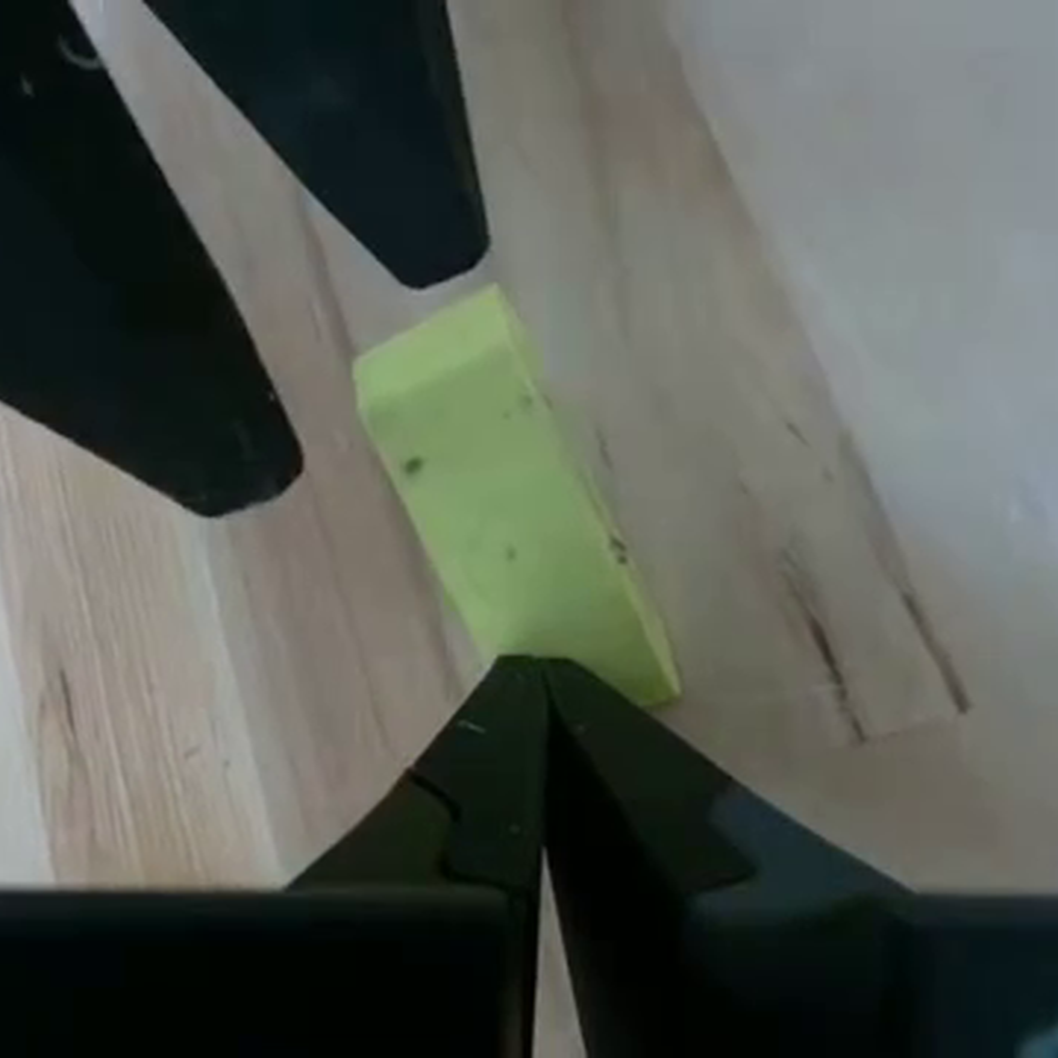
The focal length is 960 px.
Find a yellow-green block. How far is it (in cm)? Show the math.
Position in the image: (509, 495)
Edges: (434, 562), (588, 489)
Apparent size = sqrt((588 - 434)**2 + (562 - 489)**2) = 170 px
Real size ~ 1.9 cm
Distance = focal length * real size / apparent size = 960 * 1.9 / 170 = 10.7 cm
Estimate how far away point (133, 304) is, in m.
0.068
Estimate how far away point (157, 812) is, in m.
0.147
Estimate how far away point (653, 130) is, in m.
0.124
